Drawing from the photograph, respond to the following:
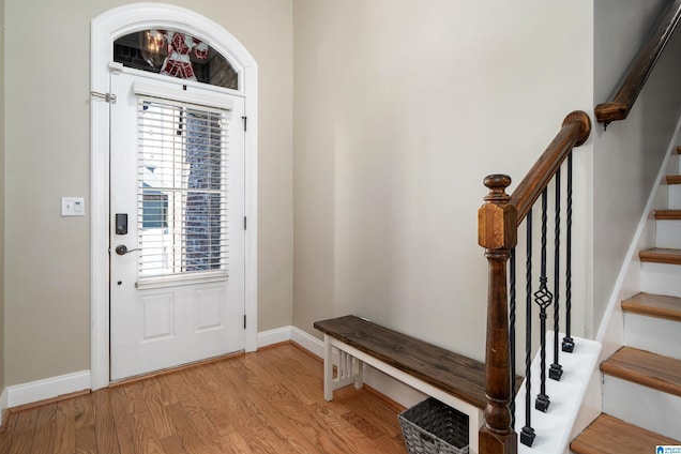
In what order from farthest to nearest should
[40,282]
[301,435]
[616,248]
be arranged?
[40,282] > [301,435] > [616,248]

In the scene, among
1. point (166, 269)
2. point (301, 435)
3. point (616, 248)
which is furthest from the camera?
point (166, 269)

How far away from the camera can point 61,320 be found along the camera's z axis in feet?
7.74

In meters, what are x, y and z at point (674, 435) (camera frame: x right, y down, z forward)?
(1.17, 0.73, 1.24)

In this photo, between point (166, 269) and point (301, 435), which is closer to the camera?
point (301, 435)

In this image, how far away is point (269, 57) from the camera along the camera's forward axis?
10.5 ft

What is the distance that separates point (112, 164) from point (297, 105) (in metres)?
1.59

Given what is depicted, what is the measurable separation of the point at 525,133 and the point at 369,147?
1062 mm

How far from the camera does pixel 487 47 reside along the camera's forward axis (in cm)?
172

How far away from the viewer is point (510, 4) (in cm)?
162

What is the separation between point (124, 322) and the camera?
2569 millimetres

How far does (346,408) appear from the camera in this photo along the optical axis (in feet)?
7.22

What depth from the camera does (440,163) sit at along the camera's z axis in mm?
1943

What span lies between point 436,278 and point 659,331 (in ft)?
3.11

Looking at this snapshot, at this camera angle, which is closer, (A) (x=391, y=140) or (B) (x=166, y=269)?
(A) (x=391, y=140)

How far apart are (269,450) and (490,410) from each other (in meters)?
1.27

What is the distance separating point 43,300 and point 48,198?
0.66 meters

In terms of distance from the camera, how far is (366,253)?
249cm

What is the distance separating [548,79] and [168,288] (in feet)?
9.11

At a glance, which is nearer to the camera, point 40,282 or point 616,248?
point 616,248

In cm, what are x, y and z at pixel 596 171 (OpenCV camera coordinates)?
(100, -21, 138)

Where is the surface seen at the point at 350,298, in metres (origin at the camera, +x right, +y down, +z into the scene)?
(0.08, 0.53, 2.65)

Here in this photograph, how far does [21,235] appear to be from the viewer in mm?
2223
